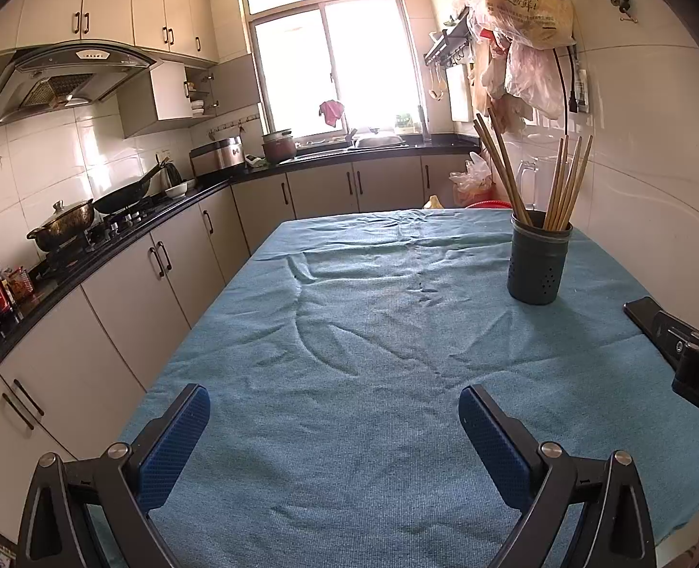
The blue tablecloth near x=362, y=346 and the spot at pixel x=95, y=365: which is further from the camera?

spot at pixel x=95, y=365

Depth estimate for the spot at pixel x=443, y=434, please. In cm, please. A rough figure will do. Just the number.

20

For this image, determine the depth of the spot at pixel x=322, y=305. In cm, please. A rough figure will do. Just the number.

38

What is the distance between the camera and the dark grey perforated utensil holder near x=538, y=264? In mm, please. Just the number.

295

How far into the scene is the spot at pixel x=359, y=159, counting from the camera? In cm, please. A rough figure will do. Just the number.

148

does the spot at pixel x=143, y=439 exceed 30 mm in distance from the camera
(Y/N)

Y

